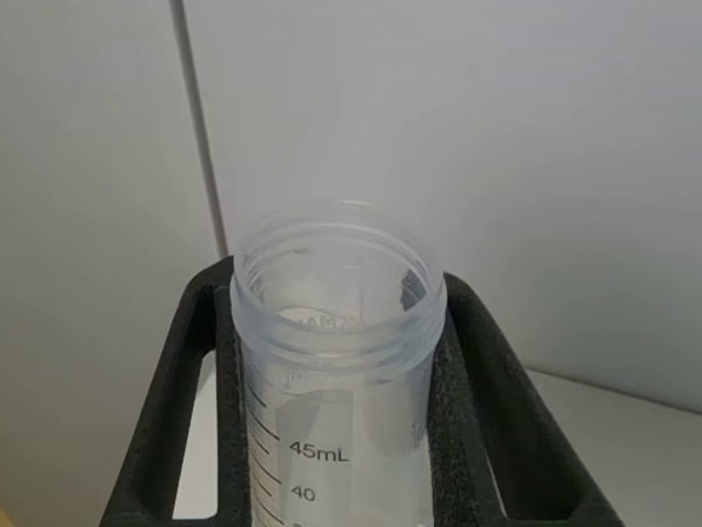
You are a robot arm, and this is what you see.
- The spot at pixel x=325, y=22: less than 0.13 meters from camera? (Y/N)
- N
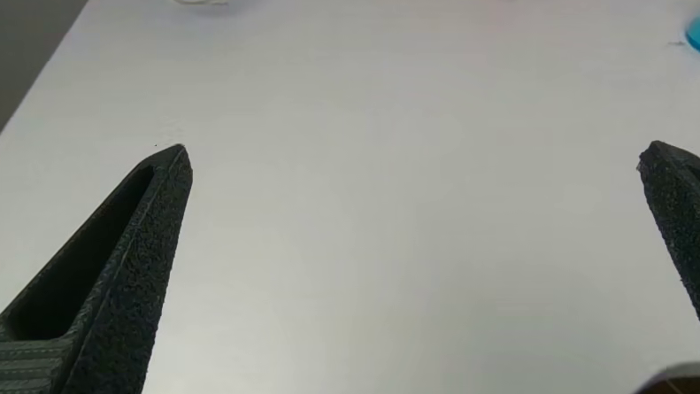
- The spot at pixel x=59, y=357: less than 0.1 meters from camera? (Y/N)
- Y
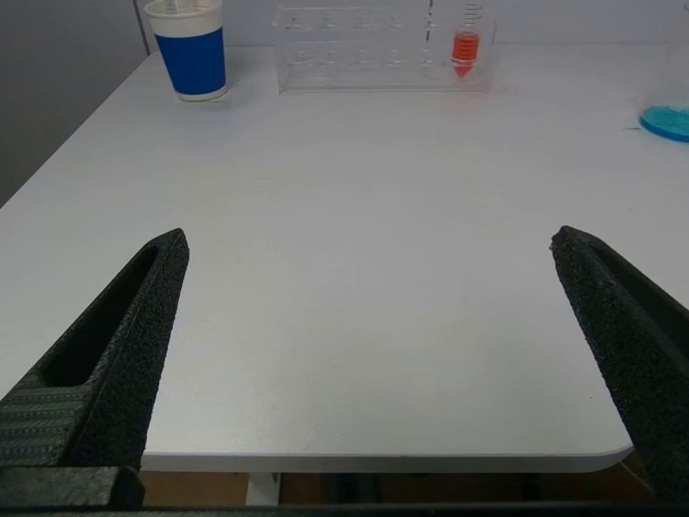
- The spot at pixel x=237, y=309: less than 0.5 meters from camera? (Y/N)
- Y
